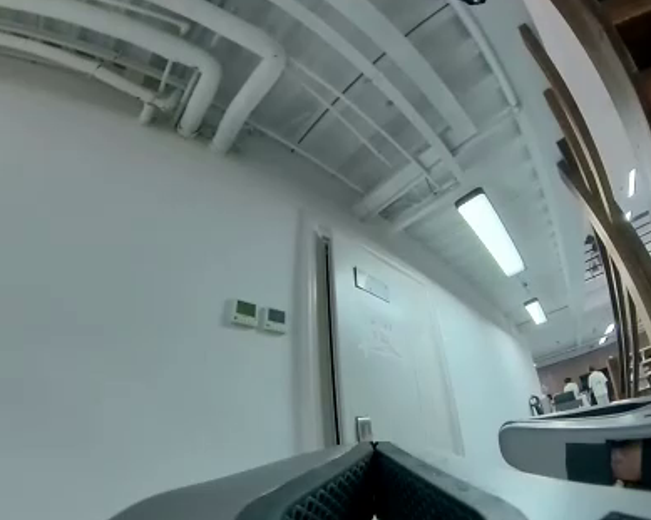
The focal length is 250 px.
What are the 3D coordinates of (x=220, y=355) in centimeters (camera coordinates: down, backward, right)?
(27.1, -70.6, -32.4)

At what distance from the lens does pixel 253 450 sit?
59.2cm

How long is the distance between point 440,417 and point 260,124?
191.5cm

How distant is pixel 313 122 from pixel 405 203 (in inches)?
35.19

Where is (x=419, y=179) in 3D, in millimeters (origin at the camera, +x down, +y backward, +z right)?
(-508, -1483, 551)

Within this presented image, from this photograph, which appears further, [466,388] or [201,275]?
[466,388]

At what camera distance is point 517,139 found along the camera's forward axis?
148.7 centimetres

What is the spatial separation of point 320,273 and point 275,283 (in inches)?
11.12

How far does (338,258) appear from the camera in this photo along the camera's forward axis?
123.7 centimetres

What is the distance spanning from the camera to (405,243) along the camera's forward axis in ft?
6.970

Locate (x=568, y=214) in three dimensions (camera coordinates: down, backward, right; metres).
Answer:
(-0.543, -1.682, 2.118)

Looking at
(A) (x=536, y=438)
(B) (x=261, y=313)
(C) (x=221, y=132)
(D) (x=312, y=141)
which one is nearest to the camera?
(A) (x=536, y=438)

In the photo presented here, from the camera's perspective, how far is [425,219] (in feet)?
7.195

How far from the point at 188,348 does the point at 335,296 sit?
0.611 m

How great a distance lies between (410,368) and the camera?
3.956 ft

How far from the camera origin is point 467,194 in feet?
5.023

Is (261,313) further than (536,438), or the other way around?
(261,313)

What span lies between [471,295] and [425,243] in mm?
1112

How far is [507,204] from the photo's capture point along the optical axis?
1968 mm

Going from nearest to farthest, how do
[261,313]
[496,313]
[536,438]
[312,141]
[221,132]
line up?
[536,438], [261,313], [221,132], [312,141], [496,313]

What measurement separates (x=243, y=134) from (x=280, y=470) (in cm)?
155.8

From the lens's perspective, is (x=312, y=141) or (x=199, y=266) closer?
(x=199, y=266)

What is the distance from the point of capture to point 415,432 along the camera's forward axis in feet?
3.178
